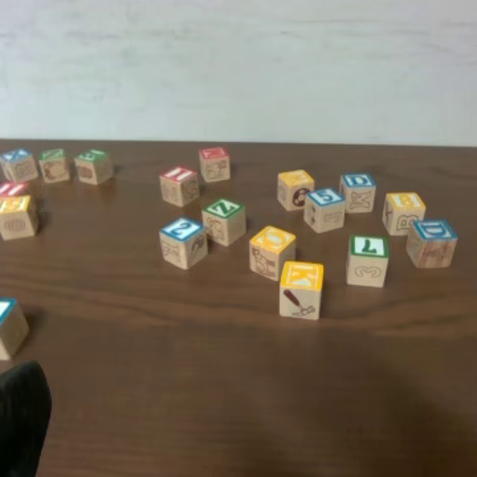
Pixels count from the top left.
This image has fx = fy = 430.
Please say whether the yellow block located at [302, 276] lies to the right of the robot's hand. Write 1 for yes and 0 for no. 1
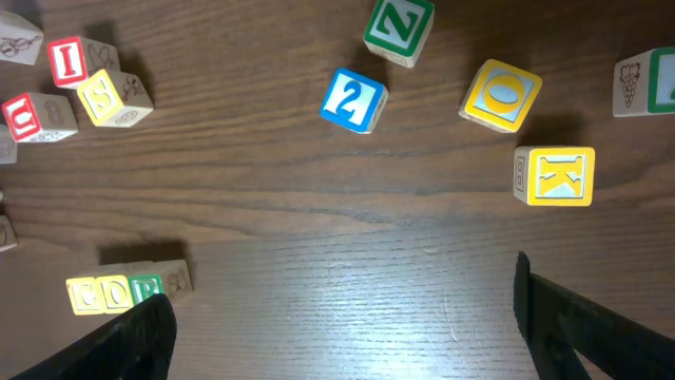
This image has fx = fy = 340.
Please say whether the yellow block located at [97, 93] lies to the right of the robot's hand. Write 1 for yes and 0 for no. 0
